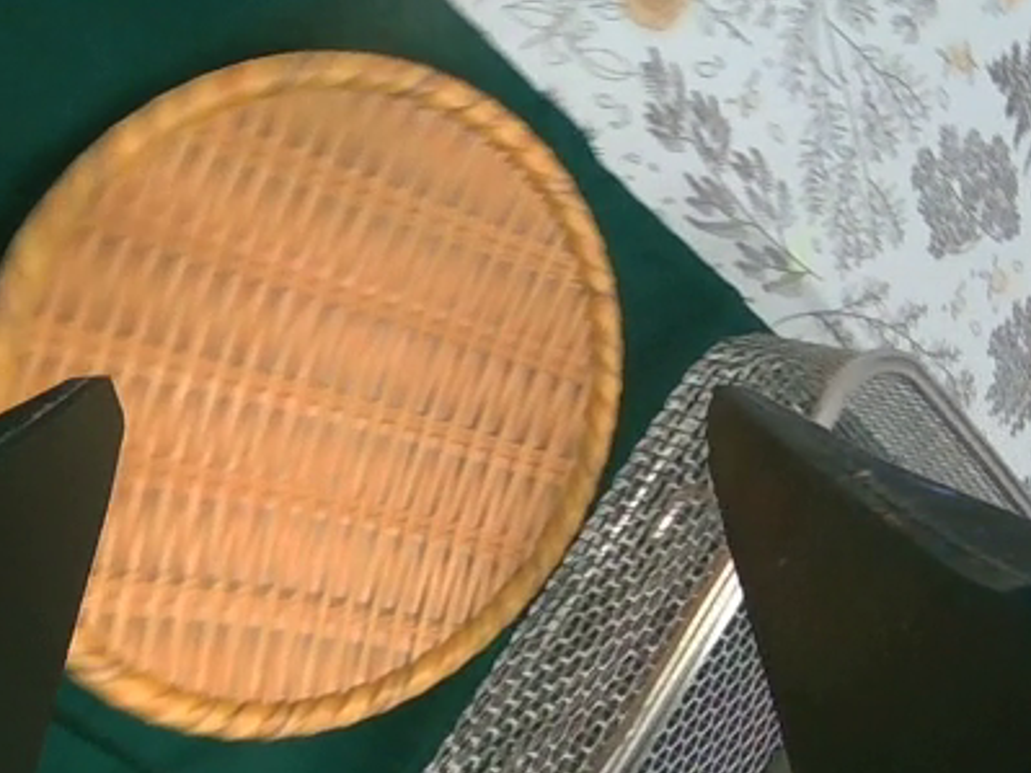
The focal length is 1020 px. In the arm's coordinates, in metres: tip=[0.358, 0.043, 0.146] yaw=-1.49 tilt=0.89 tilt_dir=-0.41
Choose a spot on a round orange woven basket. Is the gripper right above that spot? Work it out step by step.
Round orange woven basket: at (332, 275)
Where the gripper would land: (186, 313)
Offset right in the image ≈ 0.040 m
Offset up in the image ≈ 0.007 m
Image right, in the arm's axes = (cos(yaw), sin(yaw)) = (cos(-1.49), sin(-1.49)) = (0.081, -0.997)
Image up, in the arm's axes = (-sin(yaw), cos(yaw)) = (0.997, 0.081)
Move = offset right × image right + offset up × image up = 0.040 × (0.081, -0.997) + 0.007 × (0.997, 0.081) = (0.010, -0.039) m
Goal = tip + move = (0.358, 0.043) + (0.010, -0.039) = (0.368, 0.004) m
Length of the move = √(0.010² + (-0.039)²) = 0.040 m
Lined up (within 0.02 m)? 0.040 ≥ 0.02, so no
